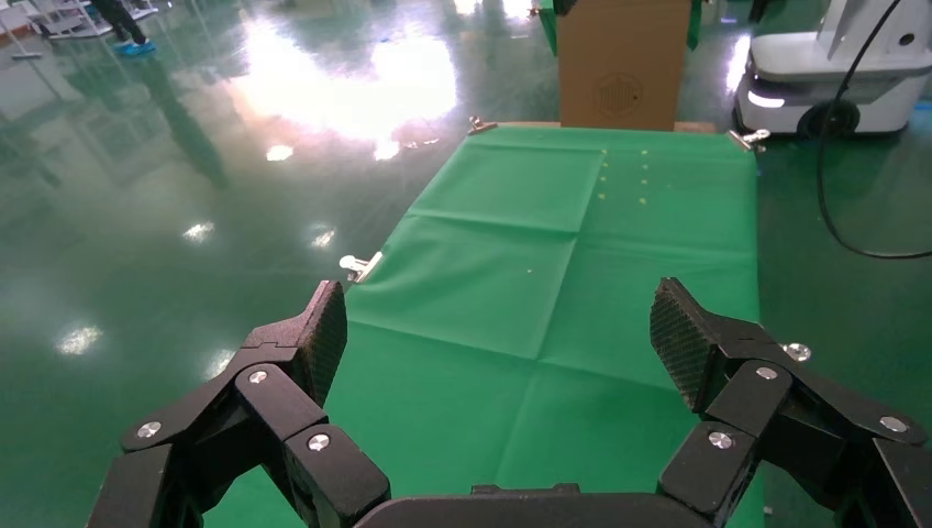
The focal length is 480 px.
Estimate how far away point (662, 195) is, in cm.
83.0
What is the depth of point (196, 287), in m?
1.800
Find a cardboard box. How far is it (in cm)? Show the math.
Pixel: (619, 35)
Opposite edges: (558, 65), (683, 65)
Size in the image = 683 - 558 = 125 px
Physical size ~ 37.8 cm
Depth = focal length * physical size / size in the image = 480 * 37.8 / 125 = 145.2 cm
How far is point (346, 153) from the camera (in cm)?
243.3
